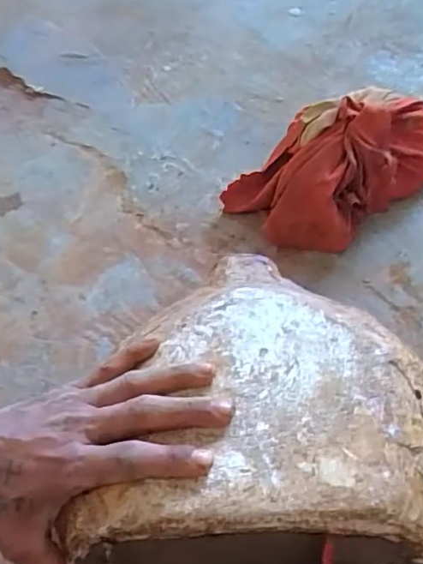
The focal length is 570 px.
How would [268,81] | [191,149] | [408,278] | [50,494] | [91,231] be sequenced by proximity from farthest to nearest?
1. [268,81]
2. [191,149]
3. [91,231]
4. [408,278]
5. [50,494]

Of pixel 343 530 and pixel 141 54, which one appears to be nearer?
pixel 343 530

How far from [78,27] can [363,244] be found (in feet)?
2.137

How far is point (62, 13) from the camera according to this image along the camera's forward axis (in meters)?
0.992

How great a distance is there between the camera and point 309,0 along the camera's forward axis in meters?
0.955

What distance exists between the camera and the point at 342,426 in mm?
345

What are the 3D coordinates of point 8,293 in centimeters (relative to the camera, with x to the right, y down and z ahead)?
(-21.9, 1.3, 62.4)

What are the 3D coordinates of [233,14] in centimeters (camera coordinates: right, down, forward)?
(3.6, -43.4, 95.1)

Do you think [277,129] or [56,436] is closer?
[56,436]

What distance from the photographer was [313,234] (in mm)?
612

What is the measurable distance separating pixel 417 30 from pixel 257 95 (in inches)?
10.49

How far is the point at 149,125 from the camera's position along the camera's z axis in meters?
0.785

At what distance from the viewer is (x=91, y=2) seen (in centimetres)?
100.0

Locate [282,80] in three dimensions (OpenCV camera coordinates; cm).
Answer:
(10.2, -29.0, 83.8)

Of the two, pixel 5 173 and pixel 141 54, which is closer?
pixel 5 173

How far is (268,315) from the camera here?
0.427m

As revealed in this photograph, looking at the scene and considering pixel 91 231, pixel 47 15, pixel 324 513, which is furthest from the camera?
pixel 47 15

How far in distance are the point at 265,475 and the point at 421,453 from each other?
99 millimetres

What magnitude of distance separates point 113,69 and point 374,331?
0.645 meters

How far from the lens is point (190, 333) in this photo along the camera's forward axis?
0.427 metres

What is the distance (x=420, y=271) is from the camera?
578mm

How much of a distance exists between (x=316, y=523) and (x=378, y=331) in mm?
151

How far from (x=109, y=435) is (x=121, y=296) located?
0.267 metres
